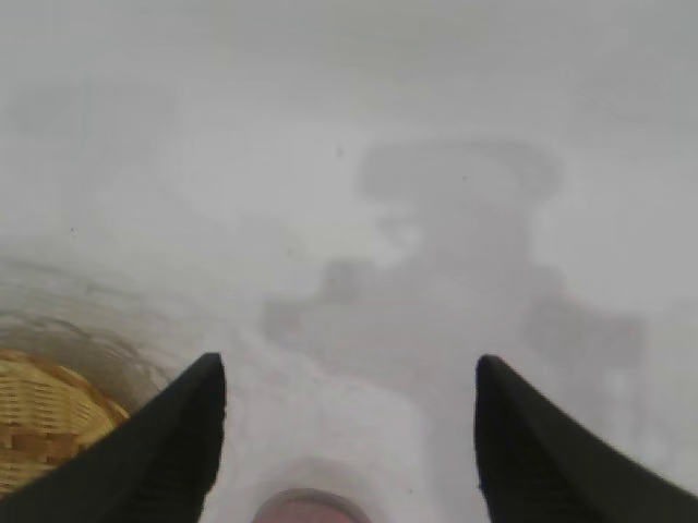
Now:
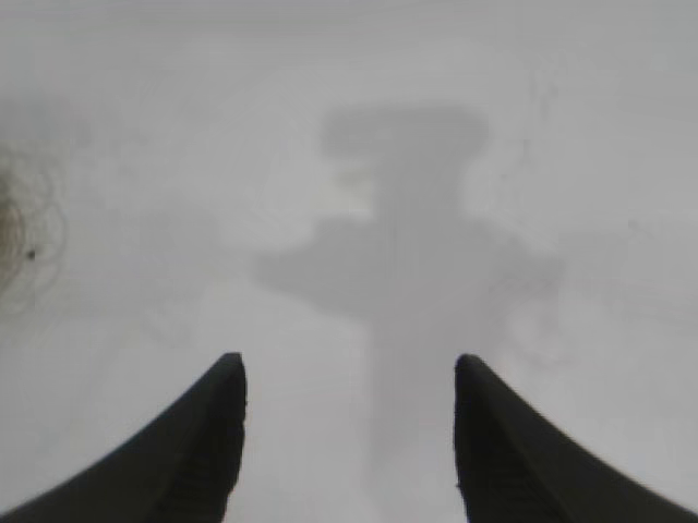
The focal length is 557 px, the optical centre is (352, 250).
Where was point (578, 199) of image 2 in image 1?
out of view
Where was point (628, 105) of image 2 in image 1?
out of view
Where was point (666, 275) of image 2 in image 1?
out of view
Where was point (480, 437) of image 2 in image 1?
on the gripper
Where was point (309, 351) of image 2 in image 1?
out of view
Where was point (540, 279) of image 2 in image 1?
out of view
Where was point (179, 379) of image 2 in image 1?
out of view
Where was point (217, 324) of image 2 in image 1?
out of view
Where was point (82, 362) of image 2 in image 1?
out of view
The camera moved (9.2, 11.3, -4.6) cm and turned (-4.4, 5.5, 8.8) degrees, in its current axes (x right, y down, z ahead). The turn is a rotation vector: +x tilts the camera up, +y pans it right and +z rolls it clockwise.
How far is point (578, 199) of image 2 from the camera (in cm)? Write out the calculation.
Same point in image 1: out of view, so can't triangulate
Estimated depth ≈ 30.3 cm
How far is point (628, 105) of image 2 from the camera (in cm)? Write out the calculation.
Same point in image 1: out of view, so can't triangulate
Estimated depth ≈ 29.6 cm
